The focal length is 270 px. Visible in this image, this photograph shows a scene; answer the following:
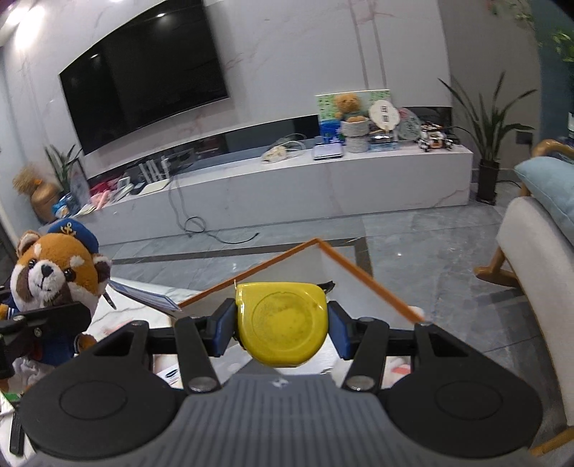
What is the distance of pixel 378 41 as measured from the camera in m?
1.03

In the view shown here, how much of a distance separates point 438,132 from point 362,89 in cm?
45.7

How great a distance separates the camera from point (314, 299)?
5.03 inches

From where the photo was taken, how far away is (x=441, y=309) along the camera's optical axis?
78.0cm

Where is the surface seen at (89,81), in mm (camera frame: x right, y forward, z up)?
(-1262, 1158, 1043)

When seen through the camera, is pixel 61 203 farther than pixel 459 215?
Yes

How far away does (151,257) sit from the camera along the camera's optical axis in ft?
4.78

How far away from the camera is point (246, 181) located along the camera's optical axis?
1331mm

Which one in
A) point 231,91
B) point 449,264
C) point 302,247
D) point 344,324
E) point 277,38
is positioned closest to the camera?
point 344,324

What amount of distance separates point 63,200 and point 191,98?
148.7 centimetres

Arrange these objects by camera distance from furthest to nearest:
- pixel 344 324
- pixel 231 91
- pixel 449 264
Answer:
pixel 231 91 > pixel 449 264 > pixel 344 324

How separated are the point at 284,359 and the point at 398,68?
4.934 ft

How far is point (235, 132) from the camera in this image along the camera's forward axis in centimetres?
148.1

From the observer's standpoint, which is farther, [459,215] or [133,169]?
[133,169]

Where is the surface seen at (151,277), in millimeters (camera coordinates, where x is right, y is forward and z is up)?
(-703, 1297, -189)

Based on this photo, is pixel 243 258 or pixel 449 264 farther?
pixel 243 258

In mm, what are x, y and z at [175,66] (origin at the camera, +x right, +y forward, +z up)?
(-581, 1134, 941)

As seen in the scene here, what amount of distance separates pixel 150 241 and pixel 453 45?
7.263 ft

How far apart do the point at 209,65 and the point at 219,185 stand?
65.9cm

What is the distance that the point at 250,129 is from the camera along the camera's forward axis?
146.6 centimetres

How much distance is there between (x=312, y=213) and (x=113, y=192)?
1430mm

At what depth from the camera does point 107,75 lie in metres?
1.14

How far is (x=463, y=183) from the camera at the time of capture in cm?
115.2
